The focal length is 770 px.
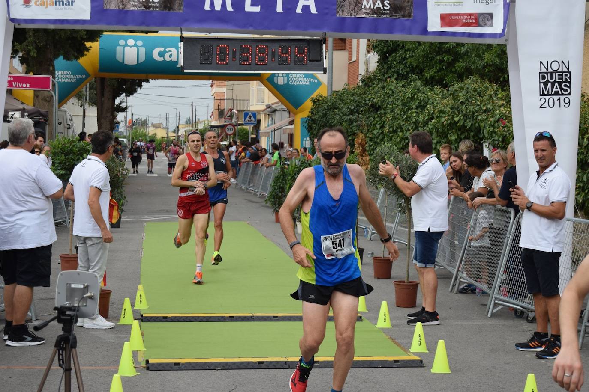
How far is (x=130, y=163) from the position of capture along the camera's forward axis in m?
72.9

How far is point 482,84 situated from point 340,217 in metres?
11.0

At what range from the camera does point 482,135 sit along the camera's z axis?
1454 centimetres

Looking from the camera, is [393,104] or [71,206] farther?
[393,104]

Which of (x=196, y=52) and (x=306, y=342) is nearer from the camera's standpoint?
(x=306, y=342)

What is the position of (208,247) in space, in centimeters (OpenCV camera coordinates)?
(-159, 96, 1434)

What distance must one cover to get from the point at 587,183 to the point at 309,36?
4.51 meters

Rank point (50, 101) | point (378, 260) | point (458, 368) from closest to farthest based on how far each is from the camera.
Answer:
point (458, 368) → point (378, 260) → point (50, 101)

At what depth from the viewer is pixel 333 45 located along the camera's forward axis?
4153cm

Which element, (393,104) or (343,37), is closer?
(343,37)

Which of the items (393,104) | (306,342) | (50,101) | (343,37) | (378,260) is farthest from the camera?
(50,101)

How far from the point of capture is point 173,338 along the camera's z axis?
293 inches

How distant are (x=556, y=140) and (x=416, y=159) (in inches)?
60.2

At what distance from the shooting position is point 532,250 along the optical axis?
7168mm

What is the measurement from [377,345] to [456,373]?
1.02m

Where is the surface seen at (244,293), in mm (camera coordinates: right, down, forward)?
(-643, 1251, 9891)

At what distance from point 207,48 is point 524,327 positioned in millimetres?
5389

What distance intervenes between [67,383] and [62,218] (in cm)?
1350

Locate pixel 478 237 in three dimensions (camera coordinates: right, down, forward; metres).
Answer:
(2.31, 0.52, 9.72)

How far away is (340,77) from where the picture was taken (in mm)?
40406

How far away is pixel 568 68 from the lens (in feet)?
27.7

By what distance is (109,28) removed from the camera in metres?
8.84

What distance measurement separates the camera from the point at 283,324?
8164 millimetres
